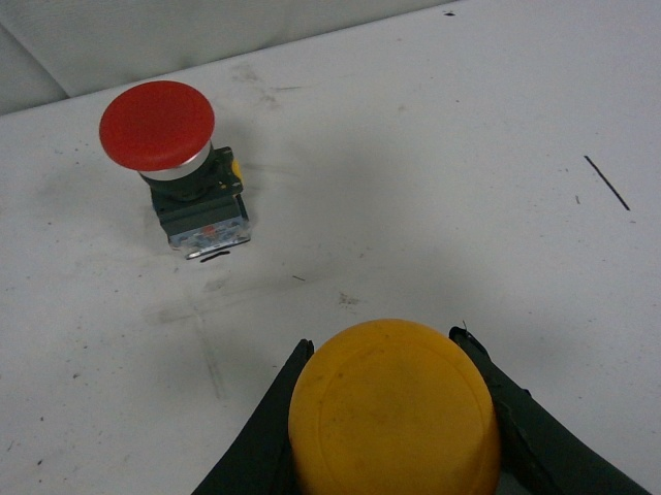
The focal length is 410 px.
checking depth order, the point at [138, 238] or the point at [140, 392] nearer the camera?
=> The point at [140, 392]
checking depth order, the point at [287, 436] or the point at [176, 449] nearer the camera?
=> The point at [287, 436]
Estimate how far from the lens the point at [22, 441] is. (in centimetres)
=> 16.3 cm
